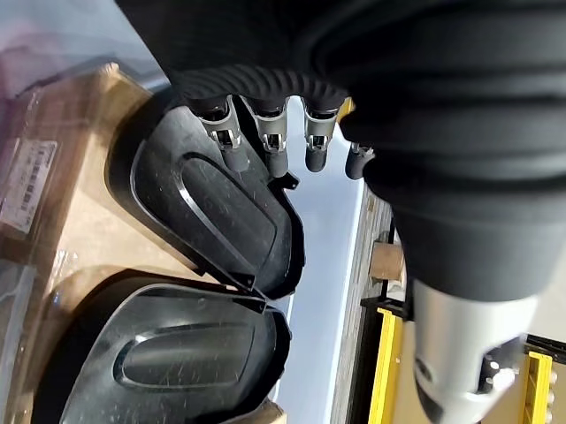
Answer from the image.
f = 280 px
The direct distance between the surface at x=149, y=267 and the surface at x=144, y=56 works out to 16.2 cm.
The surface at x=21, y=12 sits 16.4 cm from the camera.
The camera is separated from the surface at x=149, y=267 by 22.7 cm.
